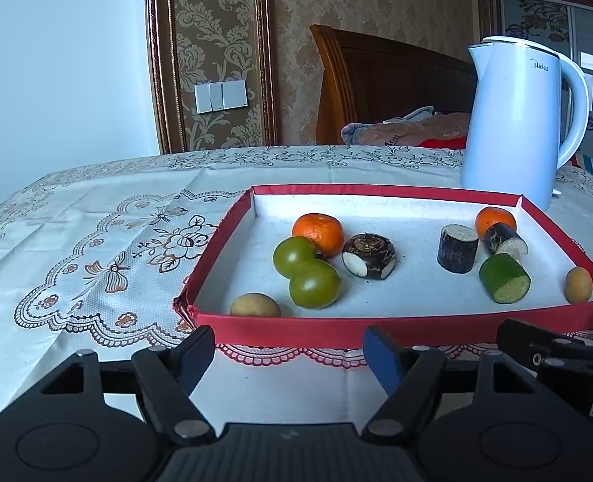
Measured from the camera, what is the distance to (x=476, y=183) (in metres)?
0.41

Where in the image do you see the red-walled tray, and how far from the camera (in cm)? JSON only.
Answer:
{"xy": [293, 327], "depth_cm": 17.7}

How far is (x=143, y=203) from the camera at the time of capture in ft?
1.37

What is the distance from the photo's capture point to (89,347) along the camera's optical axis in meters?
0.19

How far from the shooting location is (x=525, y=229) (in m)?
0.31

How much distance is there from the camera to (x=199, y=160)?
0.59 m

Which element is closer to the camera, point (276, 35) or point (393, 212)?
point (393, 212)

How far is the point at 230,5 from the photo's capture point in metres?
0.82

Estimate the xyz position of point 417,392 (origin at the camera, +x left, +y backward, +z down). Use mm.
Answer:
(-30, -71, 37)

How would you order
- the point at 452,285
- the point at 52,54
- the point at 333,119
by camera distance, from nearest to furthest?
the point at 452,285
the point at 52,54
the point at 333,119

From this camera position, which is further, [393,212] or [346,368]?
[393,212]

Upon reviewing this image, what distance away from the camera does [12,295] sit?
237 millimetres

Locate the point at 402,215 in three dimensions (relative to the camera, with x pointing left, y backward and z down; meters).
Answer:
(-0.113, -0.339, -0.028)

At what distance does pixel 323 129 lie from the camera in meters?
1.24

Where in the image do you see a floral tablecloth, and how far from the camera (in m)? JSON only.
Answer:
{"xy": [108, 240], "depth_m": 0.328}

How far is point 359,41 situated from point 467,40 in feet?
4.88

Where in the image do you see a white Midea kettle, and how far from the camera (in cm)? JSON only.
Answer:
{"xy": [518, 120], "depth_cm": 33.7}

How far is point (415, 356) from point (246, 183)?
1.291 feet

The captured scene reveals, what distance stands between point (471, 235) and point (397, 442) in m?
0.23

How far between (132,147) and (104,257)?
0.69 metres
